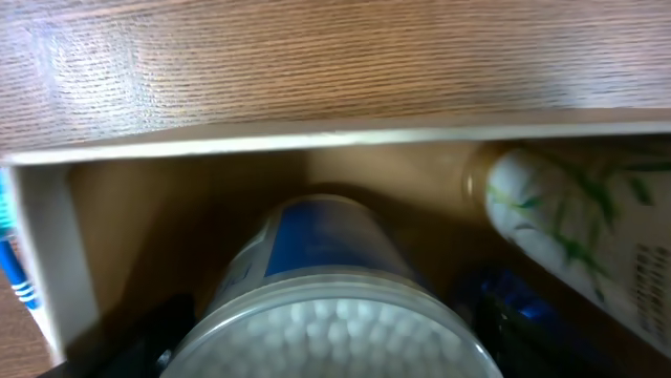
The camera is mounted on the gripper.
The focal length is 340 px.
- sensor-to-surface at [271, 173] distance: 16cm
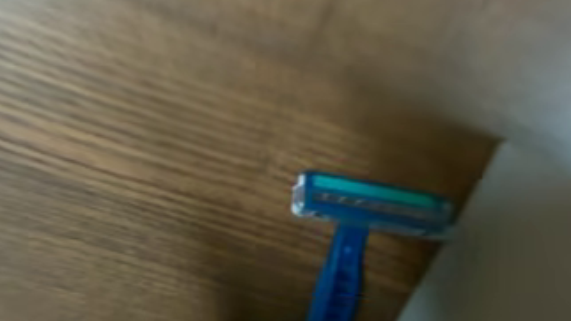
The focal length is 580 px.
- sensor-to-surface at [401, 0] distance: 16cm
